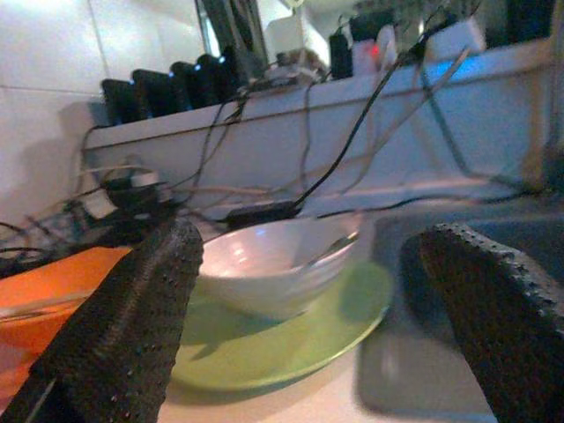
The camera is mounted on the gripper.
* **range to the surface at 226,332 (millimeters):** 327
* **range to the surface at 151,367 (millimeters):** 69
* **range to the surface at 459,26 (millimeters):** 518
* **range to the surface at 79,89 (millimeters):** 809
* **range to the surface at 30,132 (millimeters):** 695
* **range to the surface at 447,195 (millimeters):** 607
